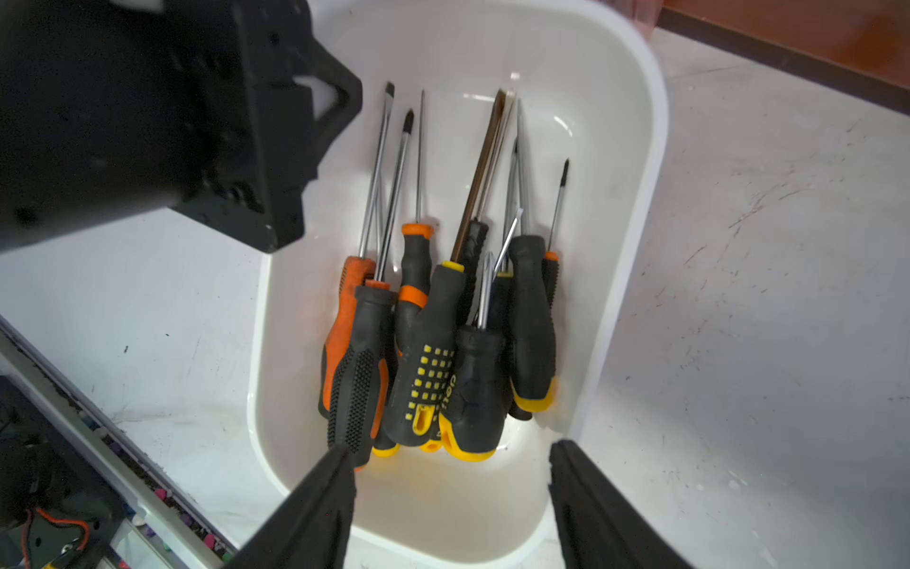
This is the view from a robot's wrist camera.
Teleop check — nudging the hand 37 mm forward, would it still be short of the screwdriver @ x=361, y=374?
yes

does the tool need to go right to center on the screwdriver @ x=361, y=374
no

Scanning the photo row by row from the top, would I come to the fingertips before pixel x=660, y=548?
yes

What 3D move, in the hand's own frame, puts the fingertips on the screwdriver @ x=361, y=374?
left 51 mm, then down 36 mm, then forward 75 mm

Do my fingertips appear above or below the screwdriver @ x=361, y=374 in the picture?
below

